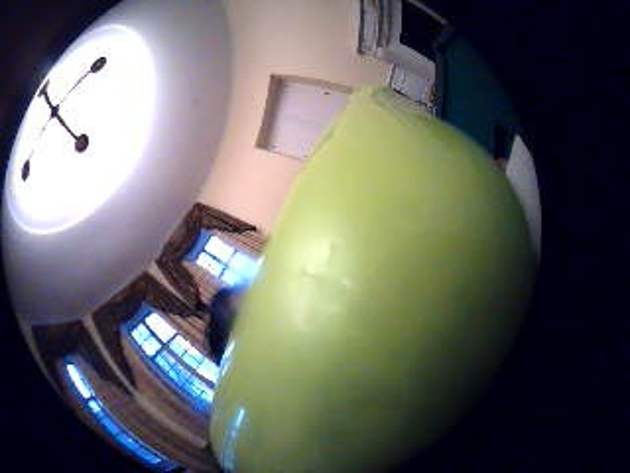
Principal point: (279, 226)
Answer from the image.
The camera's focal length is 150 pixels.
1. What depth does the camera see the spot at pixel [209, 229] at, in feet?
8.7 feet
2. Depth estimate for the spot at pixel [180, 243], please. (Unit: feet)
8.4 feet
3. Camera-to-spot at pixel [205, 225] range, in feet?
8.7 feet
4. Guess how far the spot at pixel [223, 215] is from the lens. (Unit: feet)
9.0 feet
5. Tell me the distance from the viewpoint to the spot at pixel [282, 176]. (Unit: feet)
8.3 feet
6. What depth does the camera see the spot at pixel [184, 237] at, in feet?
8.5 feet
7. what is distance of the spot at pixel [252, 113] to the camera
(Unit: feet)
7.8 feet
